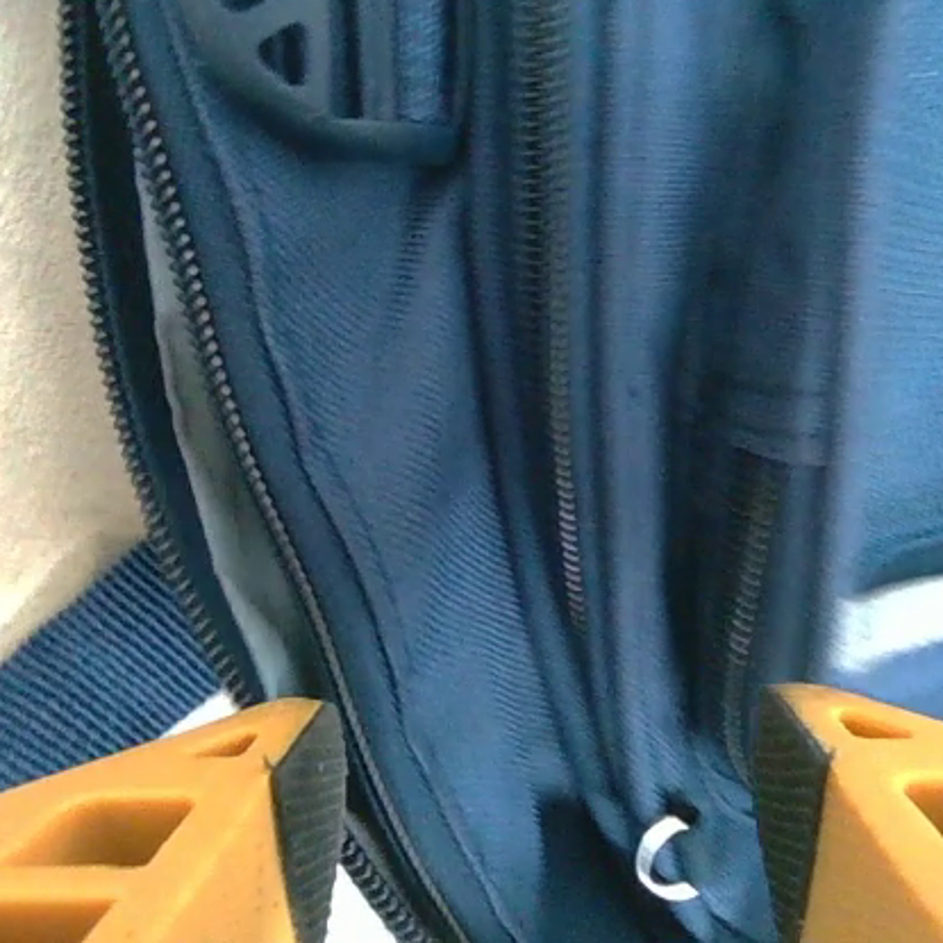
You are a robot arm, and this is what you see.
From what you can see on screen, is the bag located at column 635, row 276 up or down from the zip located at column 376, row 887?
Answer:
Up
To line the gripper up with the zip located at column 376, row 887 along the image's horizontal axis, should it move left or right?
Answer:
Left
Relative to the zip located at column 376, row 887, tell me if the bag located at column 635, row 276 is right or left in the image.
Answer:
Right
